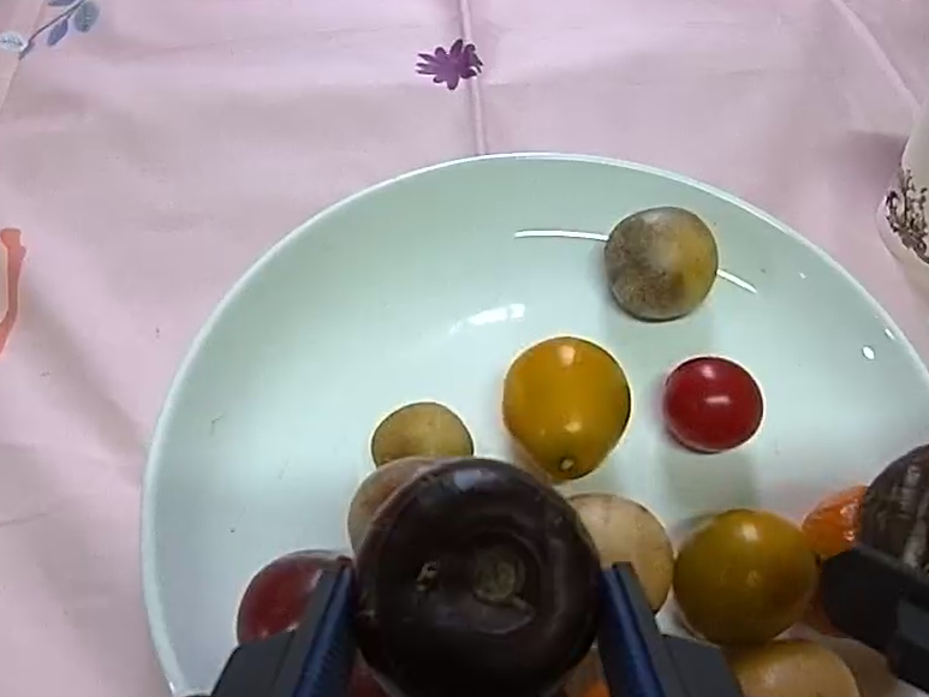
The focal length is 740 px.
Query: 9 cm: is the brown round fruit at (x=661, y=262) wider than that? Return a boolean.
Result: false
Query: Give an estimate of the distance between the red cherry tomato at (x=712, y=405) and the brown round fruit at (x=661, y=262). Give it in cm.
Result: 5.4 cm
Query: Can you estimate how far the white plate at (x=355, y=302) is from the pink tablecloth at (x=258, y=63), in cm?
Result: 15.8 cm
